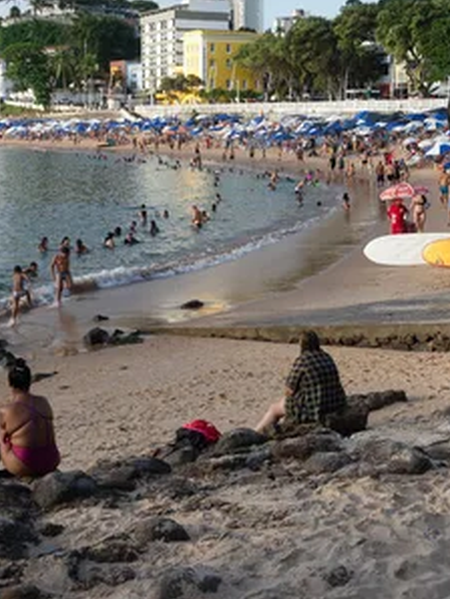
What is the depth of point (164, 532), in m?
4.867
